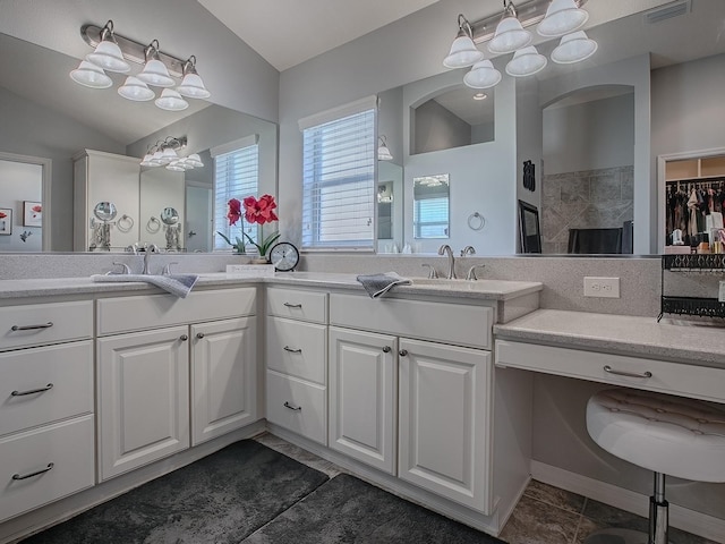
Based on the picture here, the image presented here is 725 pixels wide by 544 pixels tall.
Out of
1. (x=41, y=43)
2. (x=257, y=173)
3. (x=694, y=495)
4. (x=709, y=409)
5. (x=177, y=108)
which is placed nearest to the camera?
(x=709, y=409)

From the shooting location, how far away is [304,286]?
83.1 inches

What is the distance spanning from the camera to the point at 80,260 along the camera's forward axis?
2.16m

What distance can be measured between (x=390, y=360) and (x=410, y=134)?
4.54ft

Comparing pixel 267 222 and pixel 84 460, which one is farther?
pixel 267 222

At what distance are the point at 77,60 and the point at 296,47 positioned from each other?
1.36 metres

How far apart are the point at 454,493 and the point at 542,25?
2050 mm

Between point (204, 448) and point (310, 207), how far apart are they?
1.70 metres

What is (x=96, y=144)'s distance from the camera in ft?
7.32

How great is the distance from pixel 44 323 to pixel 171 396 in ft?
2.07

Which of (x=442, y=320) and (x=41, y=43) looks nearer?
(x=442, y=320)

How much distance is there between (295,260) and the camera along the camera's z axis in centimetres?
298

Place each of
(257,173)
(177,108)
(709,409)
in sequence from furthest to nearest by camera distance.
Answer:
(257,173) > (177,108) > (709,409)

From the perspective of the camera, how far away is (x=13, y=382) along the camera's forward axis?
4.88 ft

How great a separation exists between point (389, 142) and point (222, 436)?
6.45 feet

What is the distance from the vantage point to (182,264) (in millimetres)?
2607

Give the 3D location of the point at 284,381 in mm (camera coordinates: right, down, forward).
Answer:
(-423, 596, 2223)

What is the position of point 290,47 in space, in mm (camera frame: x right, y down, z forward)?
(-512, -1600, 2900)

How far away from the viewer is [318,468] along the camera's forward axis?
2.04 meters

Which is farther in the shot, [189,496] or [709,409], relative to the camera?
[189,496]

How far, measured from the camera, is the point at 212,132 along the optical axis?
2.74m

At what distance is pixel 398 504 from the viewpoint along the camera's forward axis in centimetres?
174

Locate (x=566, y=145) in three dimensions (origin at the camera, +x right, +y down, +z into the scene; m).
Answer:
(0.93, -0.57, 1.85)
